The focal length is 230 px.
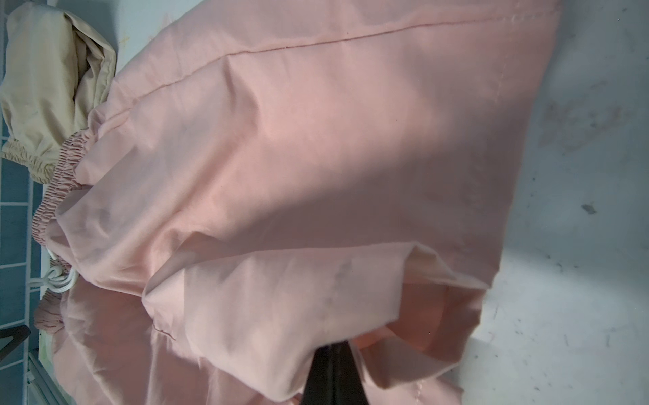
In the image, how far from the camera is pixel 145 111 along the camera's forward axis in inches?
9.59

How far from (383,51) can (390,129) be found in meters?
0.042

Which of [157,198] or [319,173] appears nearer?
[319,173]

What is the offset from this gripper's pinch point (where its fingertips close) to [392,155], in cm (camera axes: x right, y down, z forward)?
(3.8, -8.0, 4.0)

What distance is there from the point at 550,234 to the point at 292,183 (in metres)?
0.148

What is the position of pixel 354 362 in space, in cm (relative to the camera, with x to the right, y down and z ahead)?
(0.9, 4.9, 7.9)

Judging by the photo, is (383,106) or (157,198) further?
(157,198)

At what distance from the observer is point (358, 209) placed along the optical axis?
5.63 inches

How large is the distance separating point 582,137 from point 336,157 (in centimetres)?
12.3

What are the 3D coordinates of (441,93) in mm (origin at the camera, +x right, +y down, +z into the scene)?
(60, -58, 123)

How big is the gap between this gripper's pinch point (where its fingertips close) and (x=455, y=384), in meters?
0.097

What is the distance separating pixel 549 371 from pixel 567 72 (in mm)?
140

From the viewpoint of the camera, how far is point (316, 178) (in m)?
0.155

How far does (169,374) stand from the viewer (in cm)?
20.0

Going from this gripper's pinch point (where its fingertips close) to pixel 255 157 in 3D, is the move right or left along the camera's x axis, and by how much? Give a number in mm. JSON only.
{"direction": "left", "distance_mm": 55}

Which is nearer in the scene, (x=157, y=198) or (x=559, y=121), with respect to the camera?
(x=559, y=121)

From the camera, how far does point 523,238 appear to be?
12.0 centimetres

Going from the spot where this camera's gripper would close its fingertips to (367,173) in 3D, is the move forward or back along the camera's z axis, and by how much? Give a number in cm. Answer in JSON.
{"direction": "forward", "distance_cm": 4.6}

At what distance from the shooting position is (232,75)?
0.174 meters

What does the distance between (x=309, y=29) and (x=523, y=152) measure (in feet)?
0.463

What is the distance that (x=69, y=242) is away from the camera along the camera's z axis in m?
0.241

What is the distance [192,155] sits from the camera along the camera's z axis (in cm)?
18.6

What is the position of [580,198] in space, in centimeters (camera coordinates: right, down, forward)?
(12.1, -0.5, 11.0)

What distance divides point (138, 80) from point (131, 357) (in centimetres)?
26.5

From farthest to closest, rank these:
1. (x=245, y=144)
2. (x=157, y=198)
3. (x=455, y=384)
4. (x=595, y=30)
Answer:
1. (x=157, y=198)
2. (x=245, y=144)
3. (x=455, y=384)
4. (x=595, y=30)

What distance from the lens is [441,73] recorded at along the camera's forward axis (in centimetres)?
12.2

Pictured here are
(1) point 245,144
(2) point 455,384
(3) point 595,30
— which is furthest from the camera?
(1) point 245,144
